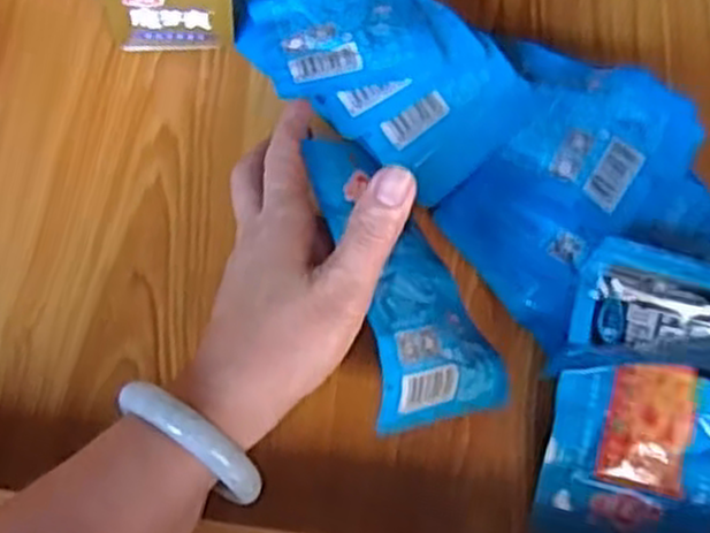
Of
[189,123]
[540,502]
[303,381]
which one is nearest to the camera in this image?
[303,381]

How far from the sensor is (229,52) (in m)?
0.526

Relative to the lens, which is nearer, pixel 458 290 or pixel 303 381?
pixel 303 381

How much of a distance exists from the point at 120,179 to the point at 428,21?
19.1cm

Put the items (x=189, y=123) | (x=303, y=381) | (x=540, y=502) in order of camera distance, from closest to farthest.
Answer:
(x=303, y=381) < (x=540, y=502) < (x=189, y=123)

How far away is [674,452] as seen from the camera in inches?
18.61

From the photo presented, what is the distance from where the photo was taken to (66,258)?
19.13 inches

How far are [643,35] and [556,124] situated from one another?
10.9 cm

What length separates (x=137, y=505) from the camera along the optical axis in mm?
367

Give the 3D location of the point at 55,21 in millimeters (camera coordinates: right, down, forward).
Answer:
(-182, -149, 526)

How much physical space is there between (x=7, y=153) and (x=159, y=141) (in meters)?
0.089

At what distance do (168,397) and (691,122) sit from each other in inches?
11.78

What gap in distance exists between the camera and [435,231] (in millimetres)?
507

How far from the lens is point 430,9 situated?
49.7cm

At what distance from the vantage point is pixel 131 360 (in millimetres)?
475

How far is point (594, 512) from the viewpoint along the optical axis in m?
0.466

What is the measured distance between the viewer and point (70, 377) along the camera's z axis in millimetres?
470

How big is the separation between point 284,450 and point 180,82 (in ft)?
0.714

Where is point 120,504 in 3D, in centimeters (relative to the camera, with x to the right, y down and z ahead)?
(-9.5, 9.6, 36.4)

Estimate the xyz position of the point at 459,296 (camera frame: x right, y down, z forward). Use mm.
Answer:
(53, 15, 496)

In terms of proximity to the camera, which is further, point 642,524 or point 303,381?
point 642,524

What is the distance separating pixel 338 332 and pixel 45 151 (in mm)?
222
